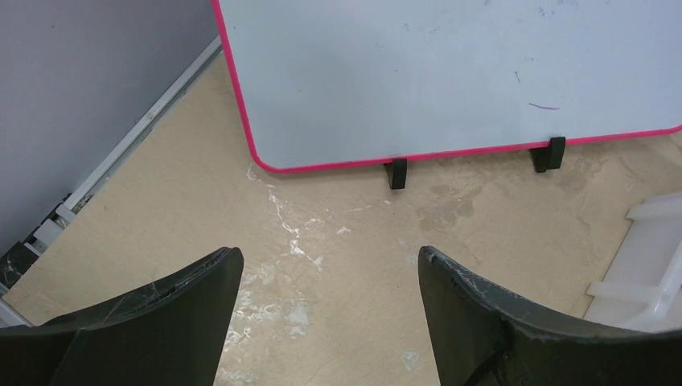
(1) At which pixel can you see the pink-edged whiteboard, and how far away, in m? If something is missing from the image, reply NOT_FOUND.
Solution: (450, 72), 0.282 meters
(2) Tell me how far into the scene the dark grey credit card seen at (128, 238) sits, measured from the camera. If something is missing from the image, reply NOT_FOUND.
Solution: NOT_FOUND
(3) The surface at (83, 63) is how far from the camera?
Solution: Roughly 0.303 meters.
